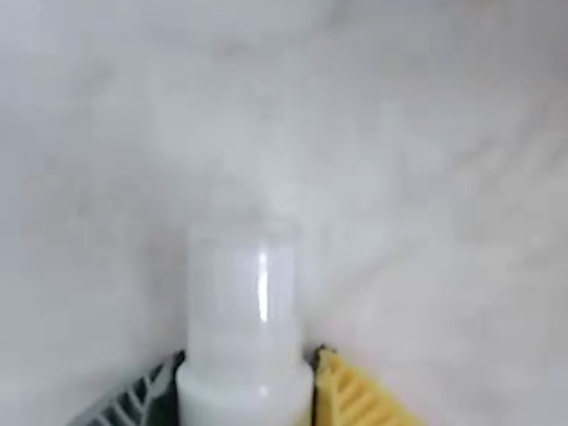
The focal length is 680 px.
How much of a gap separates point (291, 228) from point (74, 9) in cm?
5.1

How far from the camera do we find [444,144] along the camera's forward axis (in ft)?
0.402

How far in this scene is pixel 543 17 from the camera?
0.394 ft

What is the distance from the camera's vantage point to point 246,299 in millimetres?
106

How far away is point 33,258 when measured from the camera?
0.118m

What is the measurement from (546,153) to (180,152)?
6.5 cm

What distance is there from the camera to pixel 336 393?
4.21 inches

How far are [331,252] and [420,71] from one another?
3.5 cm

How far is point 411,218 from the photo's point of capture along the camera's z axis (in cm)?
12.5

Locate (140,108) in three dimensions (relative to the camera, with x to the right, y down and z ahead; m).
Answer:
(-0.024, -0.017, 0.115)

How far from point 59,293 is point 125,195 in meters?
0.021

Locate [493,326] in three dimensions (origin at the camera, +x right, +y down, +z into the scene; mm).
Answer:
(40, 22, 130)

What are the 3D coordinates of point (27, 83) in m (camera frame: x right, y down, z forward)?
(-0.043, -0.021, 0.114)

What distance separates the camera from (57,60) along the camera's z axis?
0.114 meters

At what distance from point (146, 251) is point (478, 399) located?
0.070 meters

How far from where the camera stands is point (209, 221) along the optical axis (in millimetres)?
120

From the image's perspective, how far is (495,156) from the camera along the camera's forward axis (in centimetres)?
12.4
